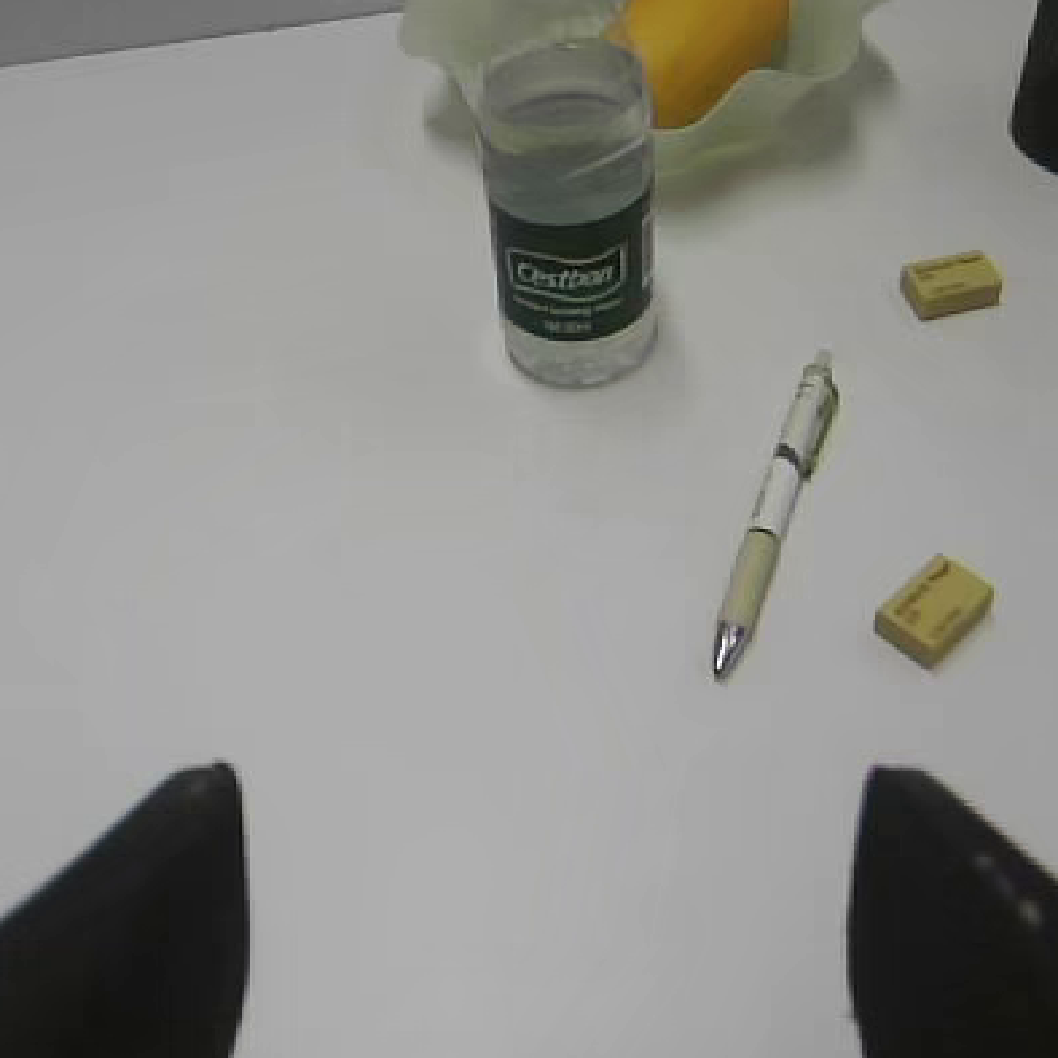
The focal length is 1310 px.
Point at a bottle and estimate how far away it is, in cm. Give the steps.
Pixel: (562, 100)
Edges: (483, 156), (651, 134)
Size in the image = sqrt((651 - 483)**2 + (156 - 134)**2) = 169 px
Physical size ~ 5.5 cm
Depth = focal length * physical size / size in the image = 1310 * 5.5 / 169 = 42.6 cm
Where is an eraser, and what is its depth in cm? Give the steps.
Pixel: (938, 608)
Edges: (897, 646), (972, 571)
Size in the image = sqrt((972 - 897)**2 + (646 - 571)**2) = 106 px
Physical size ~ 3.3 cm
Depth = focal length * physical size / size in the image = 1310 * 3.3 / 106 = 40.8 cm
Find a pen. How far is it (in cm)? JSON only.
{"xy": [814, 401], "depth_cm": 46.3}
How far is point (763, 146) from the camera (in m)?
0.580
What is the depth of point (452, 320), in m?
0.519
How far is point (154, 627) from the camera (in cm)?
42.4
